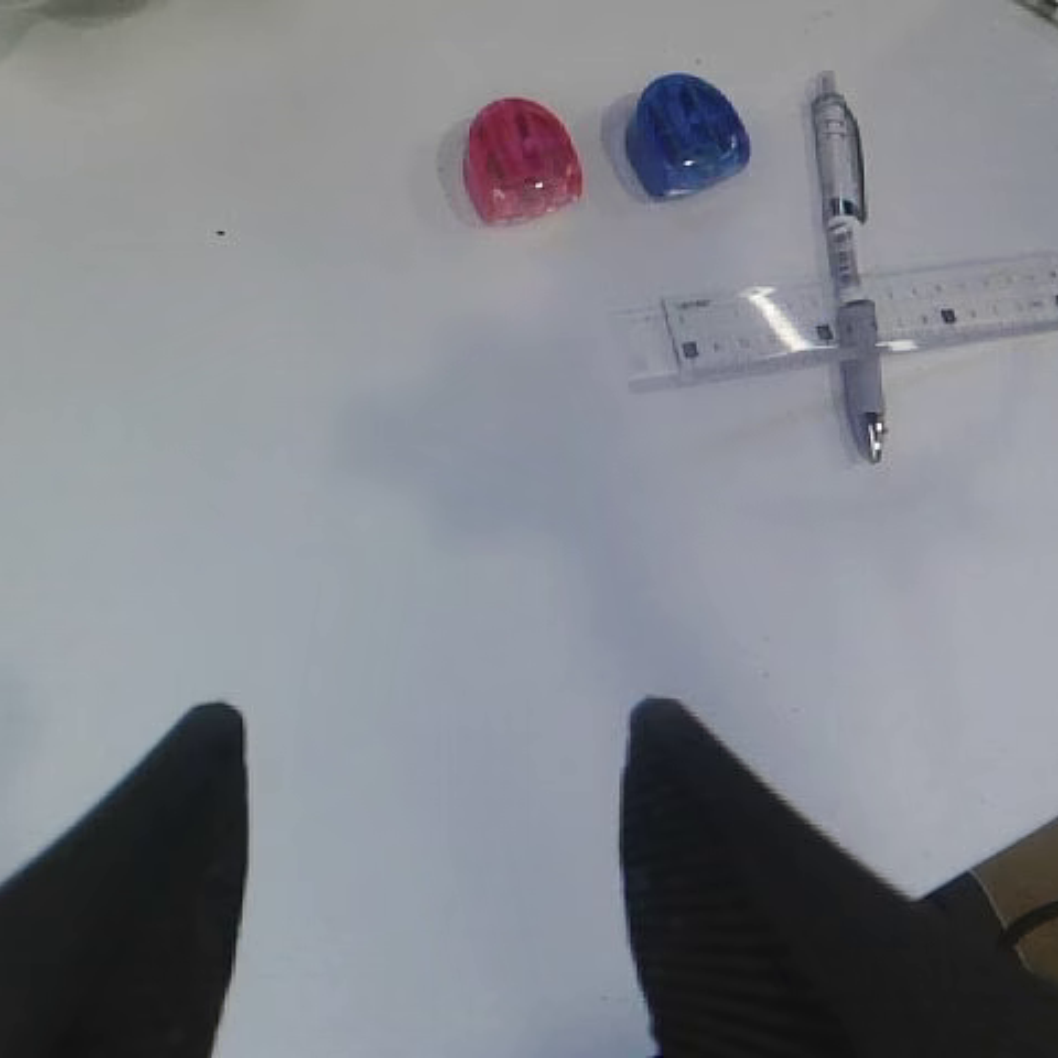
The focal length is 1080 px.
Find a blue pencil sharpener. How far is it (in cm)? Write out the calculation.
Position in the image: (688, 142)
Opposite edges: (655, 80), (708, 187)
Size in pixels = √((708 - 655)² + (187 - 80)²) = 119 px
True size ≈ 4.2 cm
Distance = focal length · true size / size in pixels = 1080 · 4.2 / 119 = 38.1 cm
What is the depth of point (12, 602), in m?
0.330
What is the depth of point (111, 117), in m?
0.379
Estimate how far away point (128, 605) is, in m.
0.333
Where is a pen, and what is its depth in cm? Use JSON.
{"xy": [836, 126], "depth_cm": 39.3}
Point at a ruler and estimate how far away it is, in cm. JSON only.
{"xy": [693, 340], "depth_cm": 35.0}
